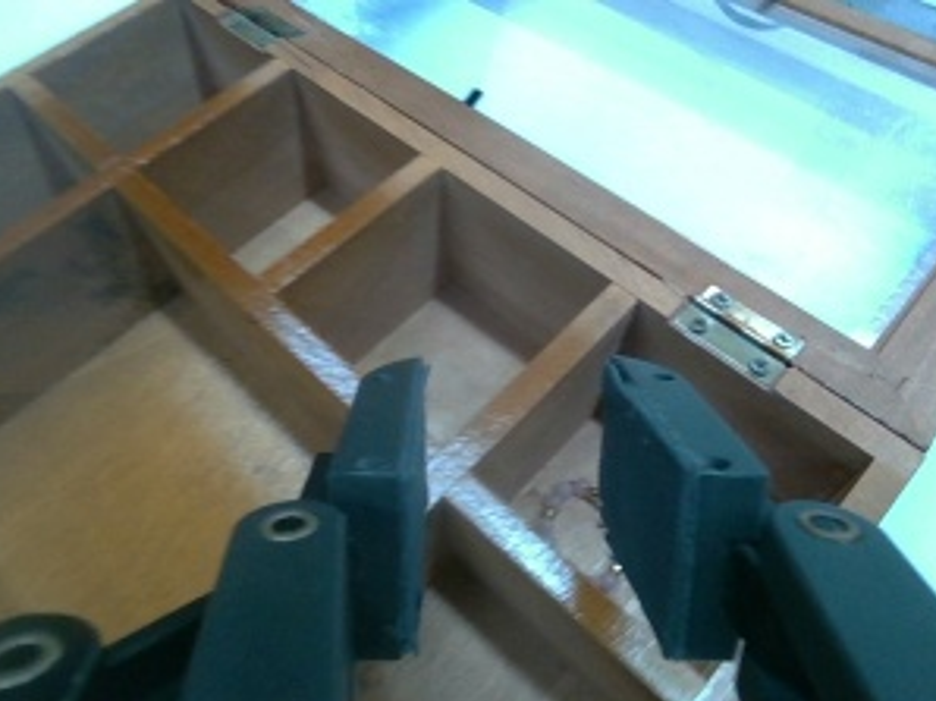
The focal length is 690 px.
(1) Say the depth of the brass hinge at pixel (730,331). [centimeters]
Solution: Approximately 14.8 centimeters.
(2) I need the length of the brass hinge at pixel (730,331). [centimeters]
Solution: Roughly 2.4 centimeters at its longest.
